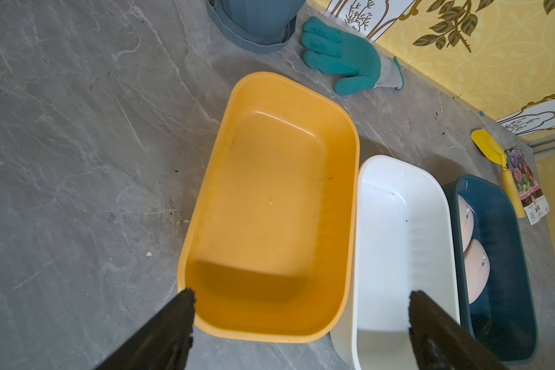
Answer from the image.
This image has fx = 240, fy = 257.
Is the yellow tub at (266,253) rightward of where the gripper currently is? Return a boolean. false
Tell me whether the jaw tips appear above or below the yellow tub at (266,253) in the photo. below
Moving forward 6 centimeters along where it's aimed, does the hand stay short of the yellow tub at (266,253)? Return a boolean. true
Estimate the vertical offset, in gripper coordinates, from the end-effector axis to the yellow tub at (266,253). 11.7 centimeters down
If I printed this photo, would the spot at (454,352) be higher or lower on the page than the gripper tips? lower
